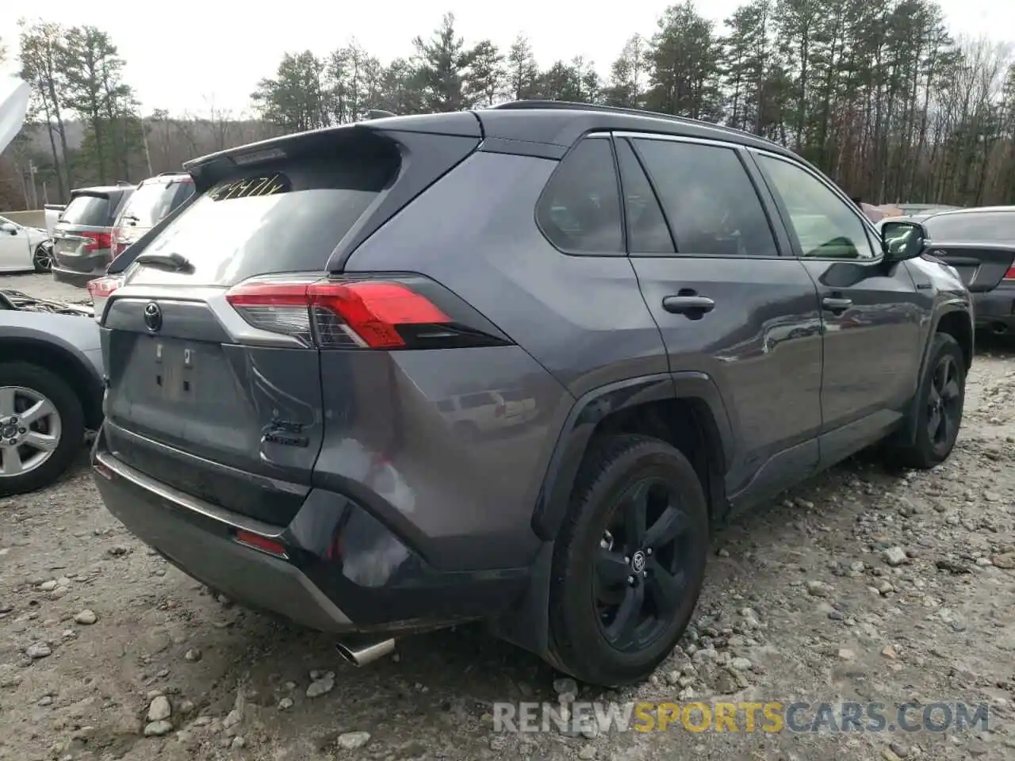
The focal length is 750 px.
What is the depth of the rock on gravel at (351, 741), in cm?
217.8
